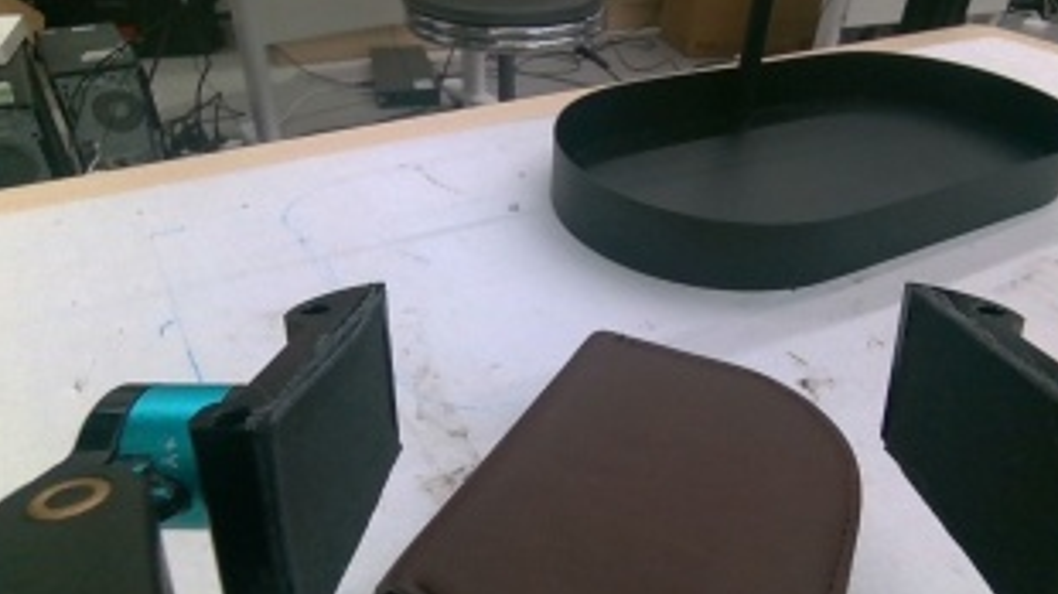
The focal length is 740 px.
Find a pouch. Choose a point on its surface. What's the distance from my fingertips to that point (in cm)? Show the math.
Where the fingertips would meet: at (640, 373), depth ≈ 11.4 cm
Pouch: at (656, 547), depth ≈ 15.7 cm
Ahead = object depth - fingertip depth = 15.7 - 11.4 = 4.3 cm
Right of the fingertips ≈ 0.7 cm
Down from the fingertips ≈ 4.0 cm
Distance = √(ahead² + right² + down²) = √(4.3² + 0.7² + 4.0²) = 5.9 cm
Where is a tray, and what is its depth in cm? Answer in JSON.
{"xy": [810, 247], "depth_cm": 28.6}
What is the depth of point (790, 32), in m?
2.448
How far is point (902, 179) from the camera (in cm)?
38.5
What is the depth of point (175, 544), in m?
0.187
